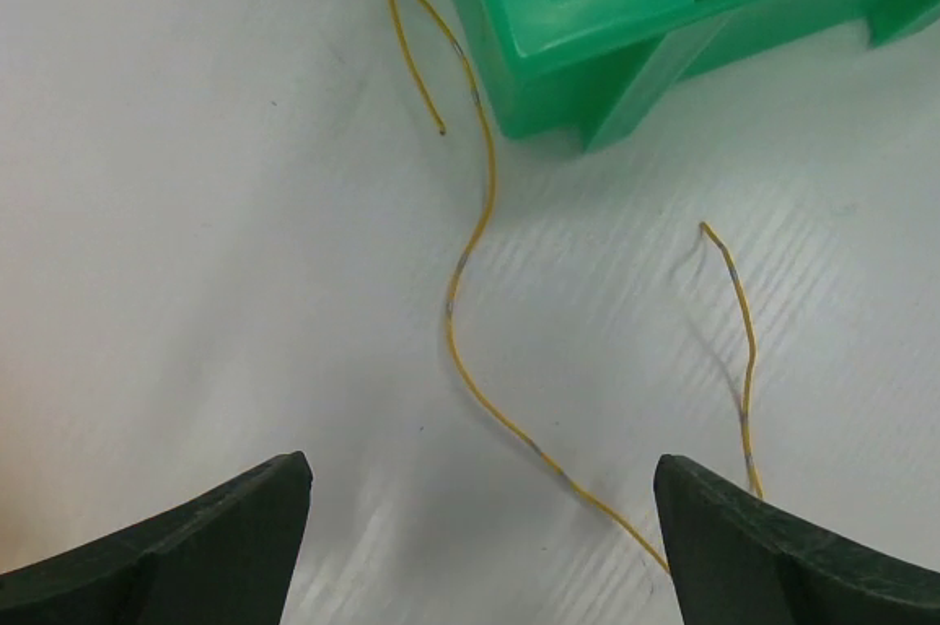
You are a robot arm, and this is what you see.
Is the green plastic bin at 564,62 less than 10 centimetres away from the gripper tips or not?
yes
